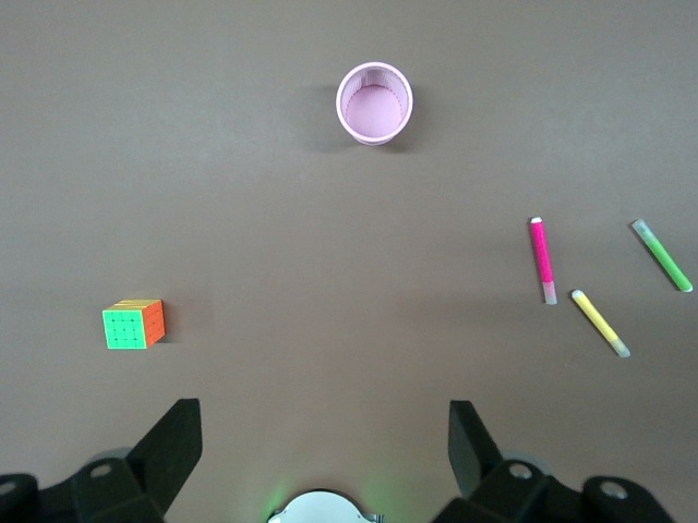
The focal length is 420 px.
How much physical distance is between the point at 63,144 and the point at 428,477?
0.777 m

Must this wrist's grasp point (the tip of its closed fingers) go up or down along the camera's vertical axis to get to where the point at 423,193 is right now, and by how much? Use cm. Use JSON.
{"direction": "up", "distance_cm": 16.8}

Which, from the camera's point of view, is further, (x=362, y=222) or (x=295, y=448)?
(x=295, y=448)

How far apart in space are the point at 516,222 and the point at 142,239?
563 millimetres

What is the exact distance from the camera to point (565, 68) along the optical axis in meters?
0.568

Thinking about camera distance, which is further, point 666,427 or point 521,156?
point 666,427

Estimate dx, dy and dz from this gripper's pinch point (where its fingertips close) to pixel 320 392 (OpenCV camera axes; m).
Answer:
(-0.042, 0.143, 0.519)

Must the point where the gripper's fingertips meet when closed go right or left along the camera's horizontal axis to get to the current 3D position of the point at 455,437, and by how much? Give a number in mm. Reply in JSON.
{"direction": "right", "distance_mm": 47}

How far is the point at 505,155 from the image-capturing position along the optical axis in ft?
1.953

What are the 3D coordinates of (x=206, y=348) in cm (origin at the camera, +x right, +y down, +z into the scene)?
(-23.4, 13.2, 67.7)

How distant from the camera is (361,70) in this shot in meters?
0.505

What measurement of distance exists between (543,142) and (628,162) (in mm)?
124

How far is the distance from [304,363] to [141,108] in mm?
452

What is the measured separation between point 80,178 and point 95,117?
0.094 m

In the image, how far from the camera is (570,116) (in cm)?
58.0

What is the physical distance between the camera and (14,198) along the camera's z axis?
643mm

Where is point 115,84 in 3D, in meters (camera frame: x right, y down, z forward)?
(-0.341, -0.261, 0.602)

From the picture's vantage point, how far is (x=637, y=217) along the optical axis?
603mm

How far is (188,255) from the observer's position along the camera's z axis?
64.8 centimetres

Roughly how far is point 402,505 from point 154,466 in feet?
2.338

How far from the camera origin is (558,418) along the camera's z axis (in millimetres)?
671

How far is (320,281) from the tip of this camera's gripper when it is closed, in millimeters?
485

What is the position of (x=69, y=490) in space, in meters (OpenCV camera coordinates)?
(-0.070, 0.055, 0.103)

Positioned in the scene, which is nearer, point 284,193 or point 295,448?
point 284,193

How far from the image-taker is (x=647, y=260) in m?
0.614
